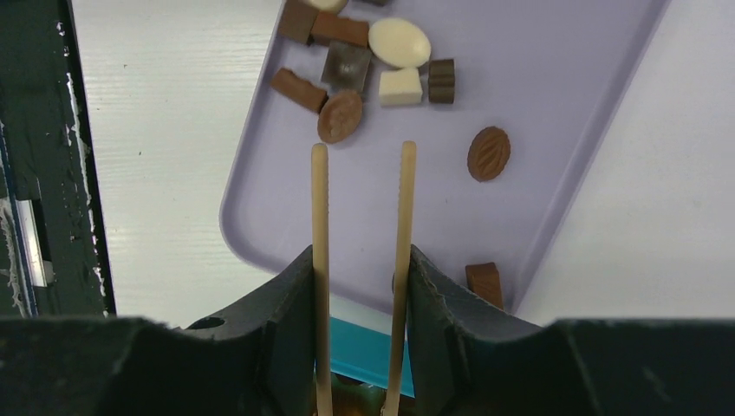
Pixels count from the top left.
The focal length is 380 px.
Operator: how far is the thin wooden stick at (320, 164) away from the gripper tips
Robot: roughly 1.9 inches
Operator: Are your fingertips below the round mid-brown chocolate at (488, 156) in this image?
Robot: yes
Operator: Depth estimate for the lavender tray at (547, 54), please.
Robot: roughly 9.4 inches
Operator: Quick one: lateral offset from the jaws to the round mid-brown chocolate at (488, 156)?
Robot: 3.1 inches right
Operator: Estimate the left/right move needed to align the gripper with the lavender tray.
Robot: 4.6 inches right
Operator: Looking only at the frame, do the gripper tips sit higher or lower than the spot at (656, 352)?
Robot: higher
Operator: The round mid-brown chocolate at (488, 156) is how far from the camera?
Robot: roughly 9.4 inches
